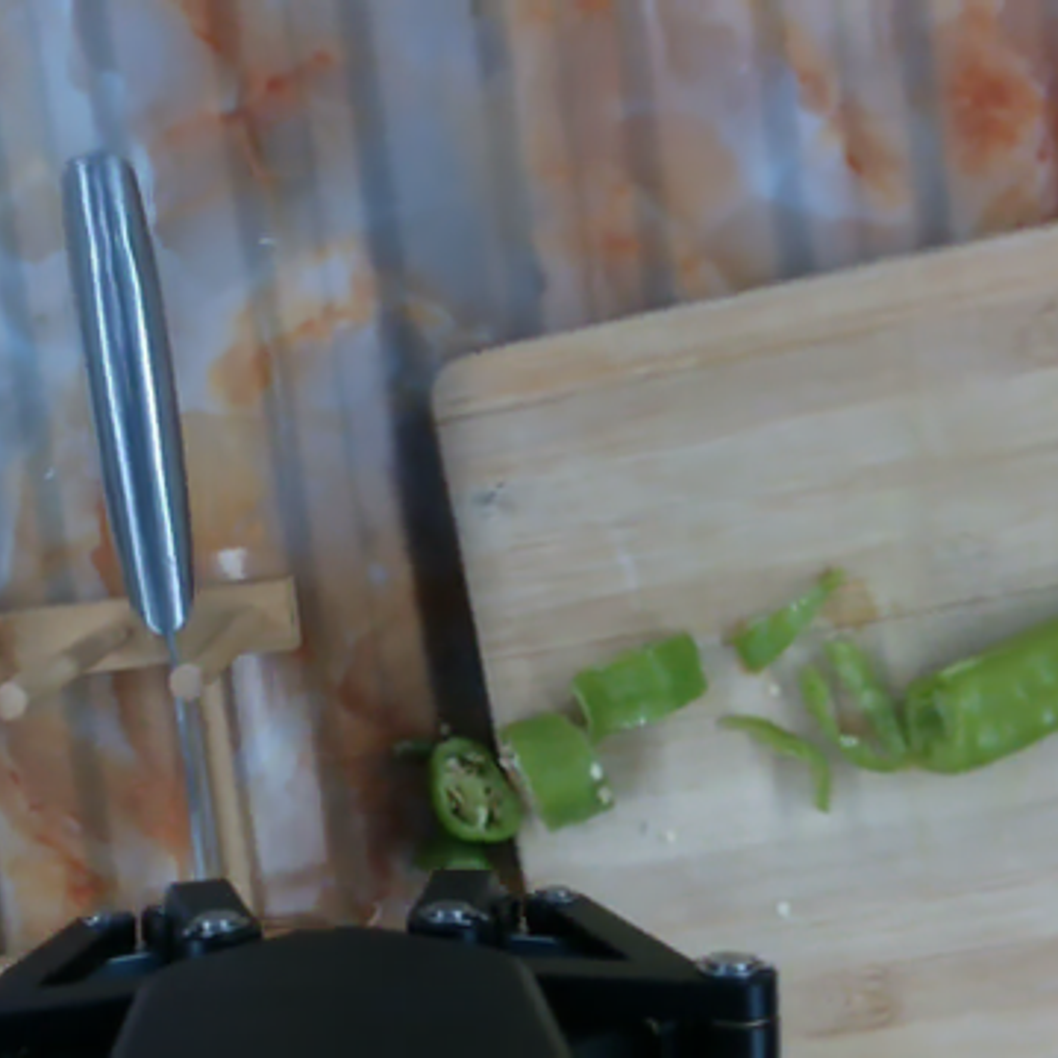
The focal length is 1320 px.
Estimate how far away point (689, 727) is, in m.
0.395
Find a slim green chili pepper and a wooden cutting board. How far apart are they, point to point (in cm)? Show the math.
Slim green chili pepper: pixel (650, 680), depth ≈ 38.1 cm
Wooden cutting board: pixel (965, 421), depth ≈ 37.9 cm
Offset in the image plane ≈ 11.5 cm
Depth offset = 38.1 - 37.9 = 0.2 cm
Total distance = √(offset in the image plane² + depth offset²) = √(11.5² + 0.2²) = 11.5 cm
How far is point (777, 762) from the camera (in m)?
0.393
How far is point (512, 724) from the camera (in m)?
0.399
